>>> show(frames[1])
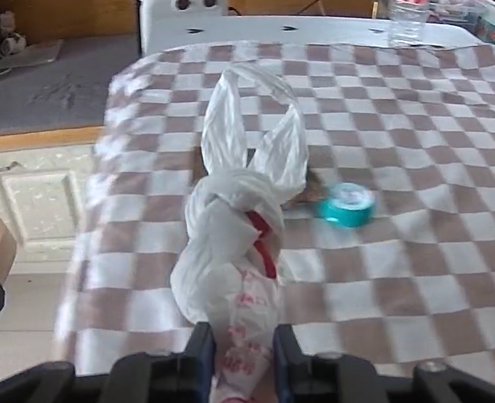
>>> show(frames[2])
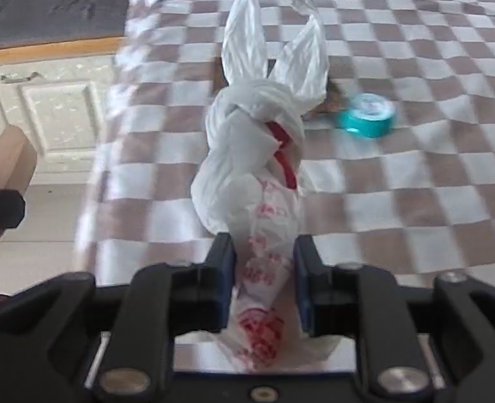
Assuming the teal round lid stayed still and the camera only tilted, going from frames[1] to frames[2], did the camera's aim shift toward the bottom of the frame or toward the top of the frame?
Toward the bottom of the frame.
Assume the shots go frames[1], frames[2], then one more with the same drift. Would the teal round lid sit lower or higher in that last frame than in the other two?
Higher.
